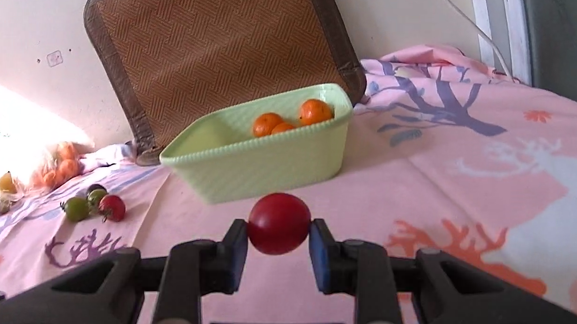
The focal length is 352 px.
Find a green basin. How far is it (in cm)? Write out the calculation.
Pixel: (238, 167)
Edge pixels: (172, 170), (347, 126)
Size in the image = √((347 - 172)² + (170 - 126)²) = 180 px
Real size ≈ 14.8 cm
Depth = focal length × real size / size in the image = 352 × 14.8 / 180 = 28.9 cm
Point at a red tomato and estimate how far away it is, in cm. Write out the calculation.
Pixel: (279, 223)
Edge pixels: (279, 193), (279, 255)
Size in the image = 255 - 193 = 62 px
Real size ≈ 2.6 cm
Depth = focal length × real size / size in the image = 352 × 2.6 / 62 = 14.8 cm
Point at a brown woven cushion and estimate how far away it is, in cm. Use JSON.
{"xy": [219, 31], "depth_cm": 51.7}
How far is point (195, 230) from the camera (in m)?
0.272
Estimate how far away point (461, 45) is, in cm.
54.8
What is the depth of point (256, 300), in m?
0.185
